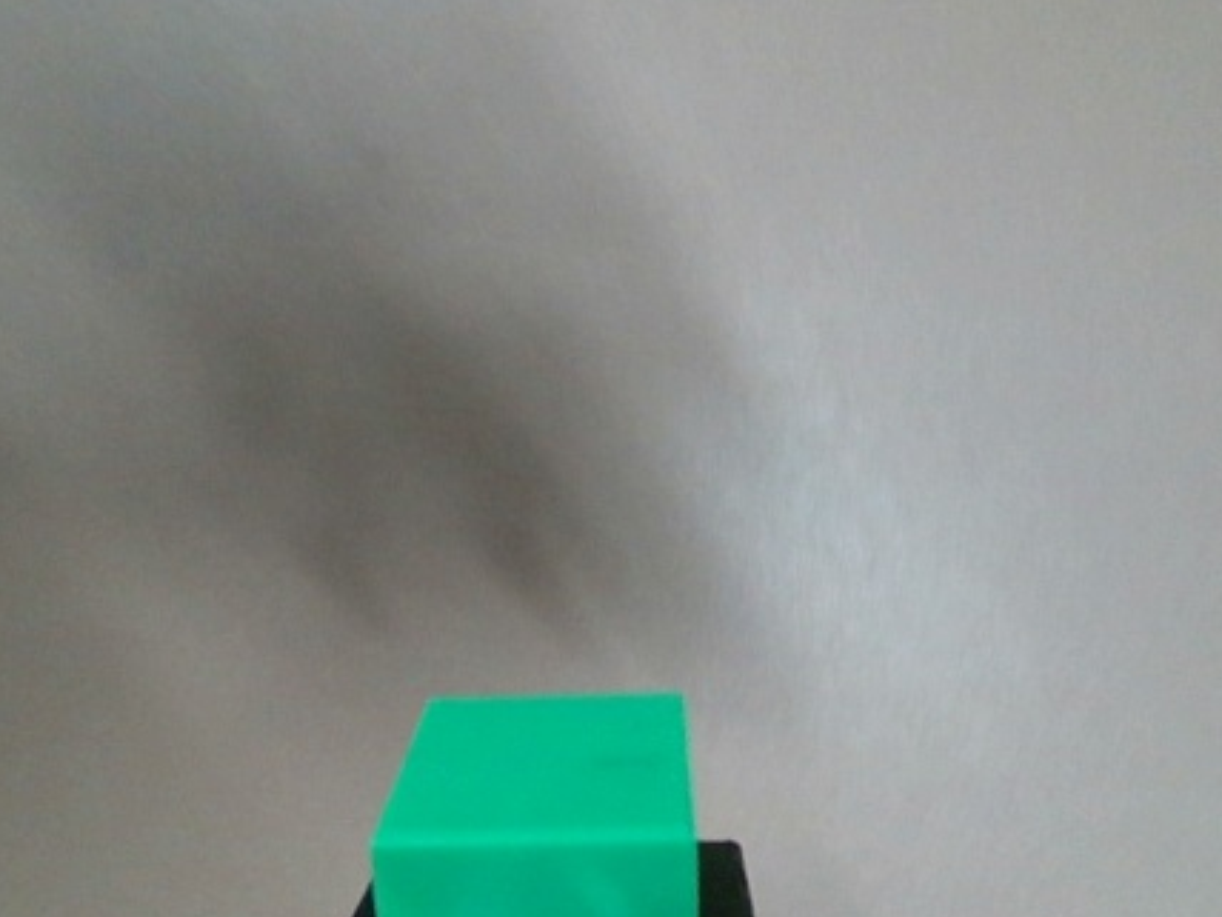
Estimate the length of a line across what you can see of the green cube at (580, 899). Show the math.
Real span ~ 3.5 cm
Edges: (376, 903), (698, 897)
Span in pixels = sqrt((698 - 376)**2 + (903 - 897)**2) = 322 px
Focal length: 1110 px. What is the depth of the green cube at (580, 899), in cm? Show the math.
Distance = focal length * real span / span in pixels = 1110 * 3.5 / 322 = 12.1 cm
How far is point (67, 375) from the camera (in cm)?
24.4
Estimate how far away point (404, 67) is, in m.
0.236
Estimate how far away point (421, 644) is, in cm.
25.1
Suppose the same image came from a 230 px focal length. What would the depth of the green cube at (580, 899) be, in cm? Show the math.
Distance = focal length * real span / span in pixels = 230 * 3.5 / 322 = 2.5 cm
